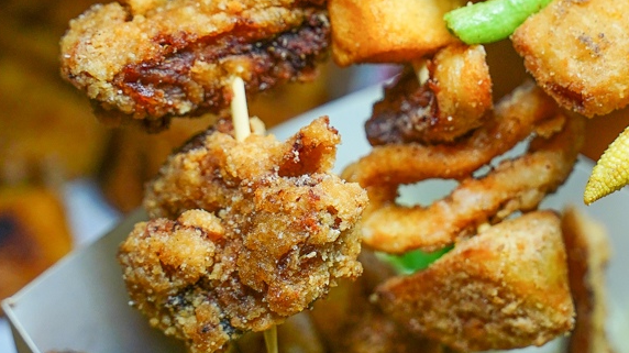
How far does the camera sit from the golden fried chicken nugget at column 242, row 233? around 22.9 cm
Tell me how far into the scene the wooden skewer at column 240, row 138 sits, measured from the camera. around 24.2 cm
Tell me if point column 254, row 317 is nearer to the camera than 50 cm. yes
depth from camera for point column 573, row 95 around 23.4 cm
